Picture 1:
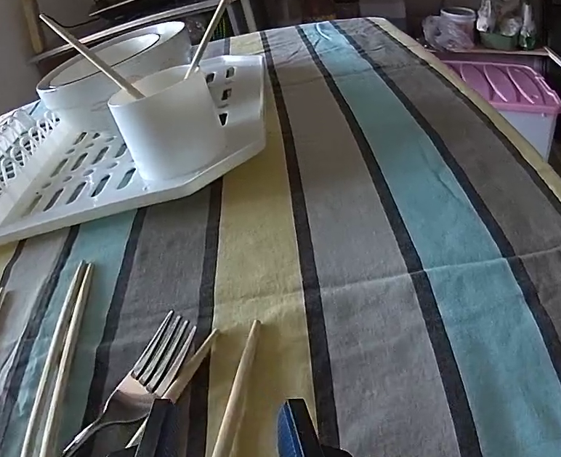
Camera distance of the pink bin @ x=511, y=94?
Approximately 121.2 cm

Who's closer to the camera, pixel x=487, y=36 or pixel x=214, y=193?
Pixel x=214, y=193

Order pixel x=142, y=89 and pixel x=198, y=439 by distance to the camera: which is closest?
Pixel x=198, y=439

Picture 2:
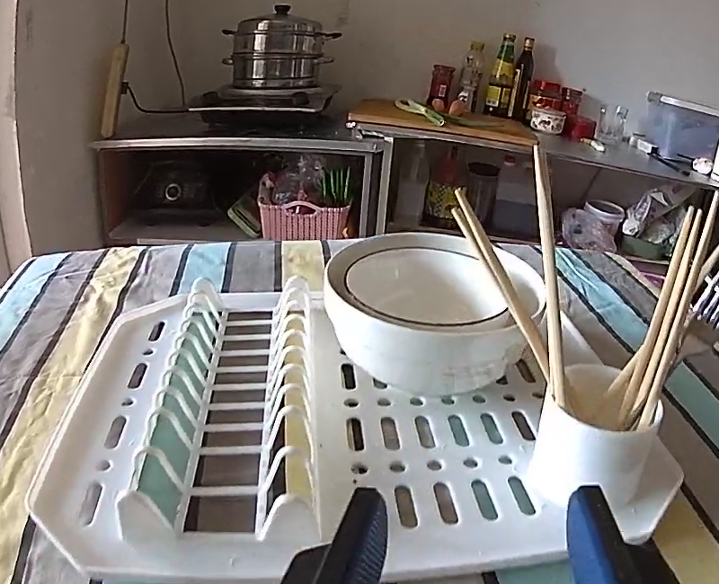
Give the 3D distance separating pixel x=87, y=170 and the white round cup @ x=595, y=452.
Approximately 134.3 cm

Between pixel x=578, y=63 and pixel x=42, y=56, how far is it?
Approximately 144.0 cm

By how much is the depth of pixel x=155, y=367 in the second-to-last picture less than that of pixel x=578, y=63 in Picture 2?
130.4 cm

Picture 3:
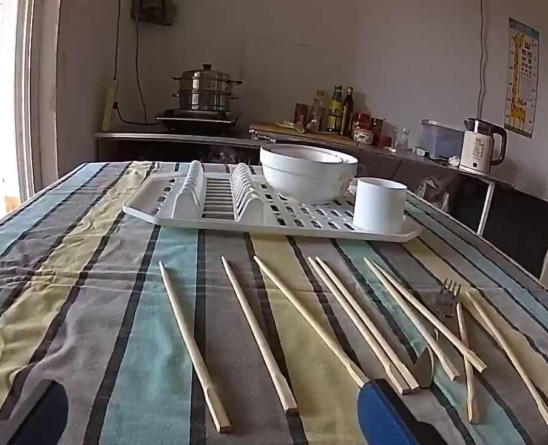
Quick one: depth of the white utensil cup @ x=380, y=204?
Approximately 46.1 cm

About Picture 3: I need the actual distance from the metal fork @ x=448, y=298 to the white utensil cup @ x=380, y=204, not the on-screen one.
Approximately 15.7 cm

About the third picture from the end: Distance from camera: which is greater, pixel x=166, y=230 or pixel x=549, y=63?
Pixel x=549, y=63

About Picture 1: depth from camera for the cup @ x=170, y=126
Approximately 27.6 cm

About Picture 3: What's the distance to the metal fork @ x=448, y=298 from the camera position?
Approximately 34.4 cm

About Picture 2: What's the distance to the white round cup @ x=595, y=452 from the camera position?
Approximately 25.7 cm

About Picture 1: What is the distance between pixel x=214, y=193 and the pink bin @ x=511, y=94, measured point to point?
Approximately 126.1 cm

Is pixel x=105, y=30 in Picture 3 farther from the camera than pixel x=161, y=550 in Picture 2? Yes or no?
Yes

